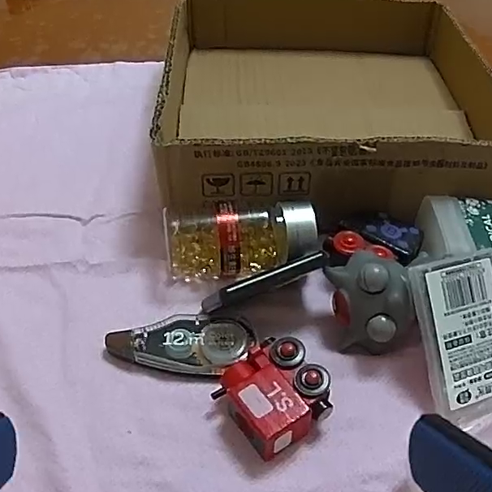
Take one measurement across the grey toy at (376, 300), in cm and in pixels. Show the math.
Physical span ~ 4.4 cm
Opposite edges: (333, 311), (410, 292)
Span in the image = sqrt((410 - 333)**2 + (311 - 292)**2) = 79 px
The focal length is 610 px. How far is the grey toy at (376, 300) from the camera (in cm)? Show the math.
Depth = focal length * physical span / span in the image = 610 * 4.4 / 79 = 34.0 cm
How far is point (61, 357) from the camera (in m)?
0.343
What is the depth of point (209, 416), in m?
0.318
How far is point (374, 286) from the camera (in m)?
0.319
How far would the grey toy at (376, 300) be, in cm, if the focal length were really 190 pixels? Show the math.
Depth = focal length * physical span / span in the image = 190 * 4.4 / 79 = 10.6 cm
